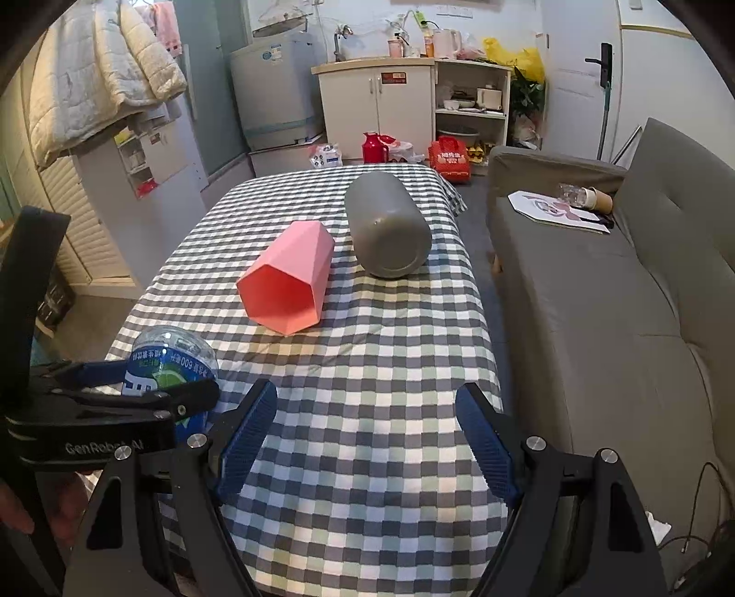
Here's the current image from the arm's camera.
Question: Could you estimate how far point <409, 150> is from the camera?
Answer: It's roughly 142.2 cm from the lens.

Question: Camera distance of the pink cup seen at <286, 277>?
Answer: Its depth is about 18.8 cm.

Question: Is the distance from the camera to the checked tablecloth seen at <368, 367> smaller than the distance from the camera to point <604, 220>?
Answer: Yes.

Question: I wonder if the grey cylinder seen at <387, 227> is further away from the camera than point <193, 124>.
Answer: No.

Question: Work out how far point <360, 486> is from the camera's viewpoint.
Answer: 14.2 cm.

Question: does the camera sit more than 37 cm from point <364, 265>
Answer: No.

